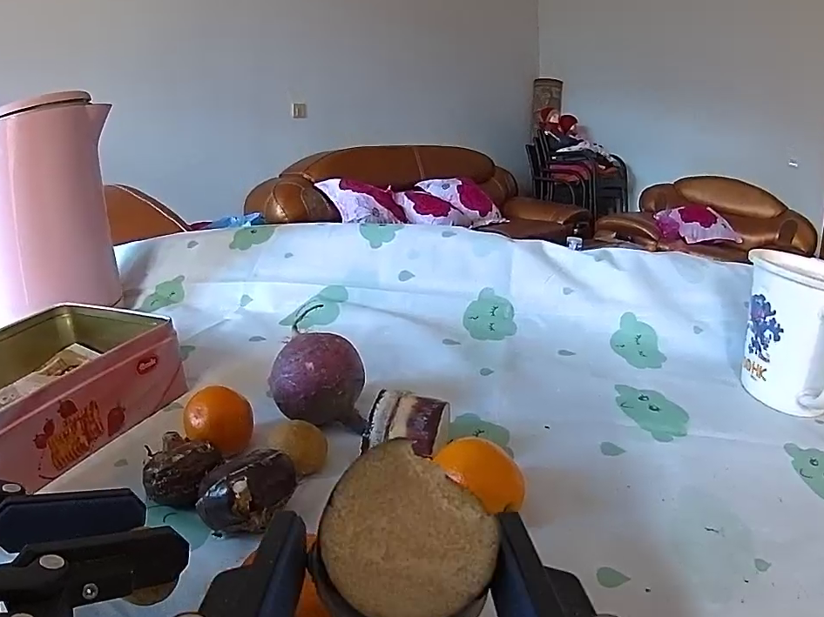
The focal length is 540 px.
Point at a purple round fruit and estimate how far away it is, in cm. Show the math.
Pixel: (315, 374)
Edge pixels: (269, 376), (364, 381)
Size in the image = √((364 - 269)² + (381 - 376)²) = 95 px
Actual size ≈ 4.9 cm
Depth = focal length × actual size / size in the image = 540 × 4.9 / 95 = 27.9 cm
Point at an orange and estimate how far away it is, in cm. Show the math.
Pixel: (470, 461)
Edge pixels: (452, 441), (521, 504)
Size in the image = √((521 - 452)² + (504 - 441)²) = 93 px
Actual size ≈ 3.8 cm
Depth = focal length × actual size / size in the image = 540 × 3.8 / 93 = 22.1 cm
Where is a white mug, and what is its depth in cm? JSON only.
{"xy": [804, 304], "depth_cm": 25.8}
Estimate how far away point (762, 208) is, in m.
2.87
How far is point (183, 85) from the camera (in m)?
2.27
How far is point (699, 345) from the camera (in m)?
0.38
